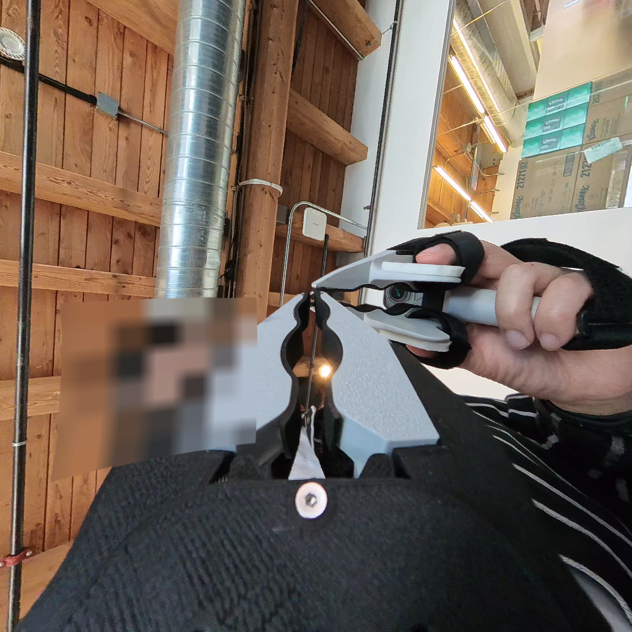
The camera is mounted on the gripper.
Please compare the point at [613, 471] and the point at [381, 405] and say which is nearer to the camera.
Answer: the point at [381, 405]
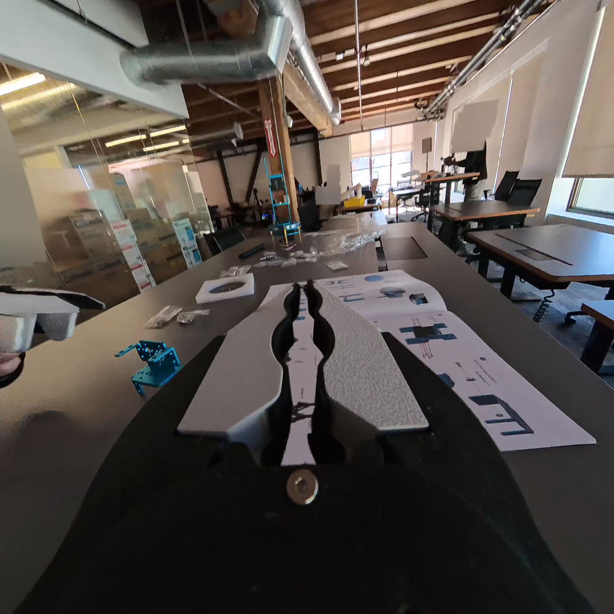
Please compare the point at [35, 499] and the point at [419, 407] and say which is nearer to the camera.
Answer: the point at [419, 407]
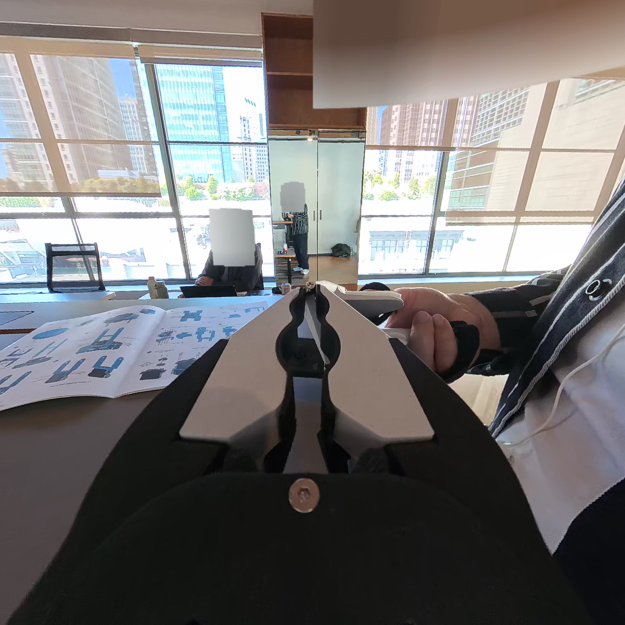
Please compare the point at [204, 137] and the point at [415, 423] and say which is nearer to the camera.
Answer: the point at [415, 423]
